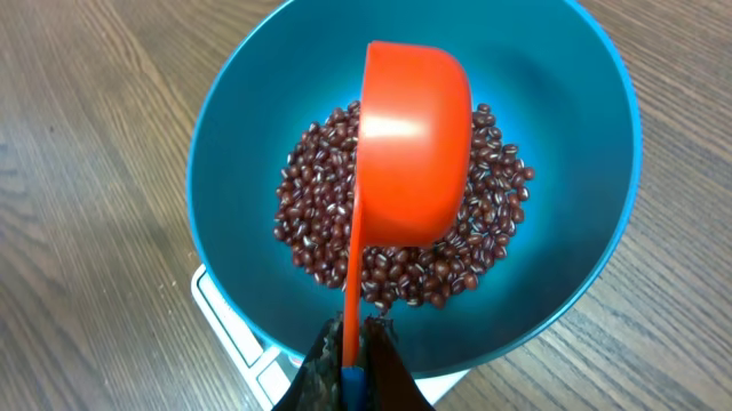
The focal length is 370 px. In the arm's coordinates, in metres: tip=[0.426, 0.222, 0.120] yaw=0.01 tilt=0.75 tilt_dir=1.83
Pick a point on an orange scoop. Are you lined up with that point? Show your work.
Orange scoop: pixel (415, 126)
Spot straight below the gripper: (400, 329)
Error right in the picture ≈ 0.017 m
Error up in the picture ≈ 0.053 m
Picture right, in the arm's axes = (cos(yaw), sin(yaw)) = (cos(0.01), sin(0.01)) = (1.000, 0.010)
Picture up, in the arm's axes = (-sin(yaw), cos(yaw)) = (-0.010, 1.000)
Move = error right × picture right + error up × picture up = 0.017 × (1.000, 0.010) + 0.053 × (-0.010, 1.000) = (0.016, 0.053) m
New position = tip + move = (0.426, 0.222) + (0.016, 0.053) = (0.442, 0.275) m
Distance to move = √(0.016² + 0.053²) = 0.055 m
Lined up (within 0.02 m)? 0.055 ≥ 0.02, so no
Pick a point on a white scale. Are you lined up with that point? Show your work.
White scale: pixel (268, 367)
Spot straight below the gripper: (400, 329)
Error right in the picture ≈ -0.082 m
Error up in the picture ≈ -0.022 m
Picture right, in the arm's axes = (cos(yaw), sin(yaw)) = (cos(0.01), sin(0.01)) = (1.000, 0.010)
Picture up, in the arm's axes = (-sin(yaw), cos(yaw)) = (-0.010, 1.000)
Move = error right × picture right + error up × picture up = -0.082 × (1.000, 0.010) + (-0.022) × (-0.010, 1.000) = (-0.082, -0.023) m
New position = tip + move = (0.426, 0.222) + (-0.082, -0.023) = (0.344, 0.199) m
Distance to move = √((-0.082)² + (-0.023)²) = 0.085 m
Lined up (within 0.02 m)? 0.085 ≥ 0.02, so no
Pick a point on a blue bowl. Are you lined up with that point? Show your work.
Blue bowl: pixel (534, 51)
Spot straight below the gripper: (400, 329)
Error right in the picture ≈ 0.063 m
Error up in the picture ≈ 0.111 m
Picture right, in the arm's axes = (cos(yaw), sin(yaw)) = (cos(0.01), sin(0.01)) = (1.000, 0.010)
Picture up, in the arm's axes = (-sin(yaw), cos(yaw)) = (-0.010, 1.000)
Move = error right × picture right + error up × picture up = 0.063 × (1.000, 0.010) + 0.111 × (-0.010, 1.000) = (0.062, 0.112) m
New position = tip + move = (0.426, 0.222) + (0.062, 0.112) = (0.488, 0.334) m
Distance to move = √(0.062² + 0.112²) = 0.128 m
Lined up (within 0.02 m)? 0.128 ≥ 0.02, so no
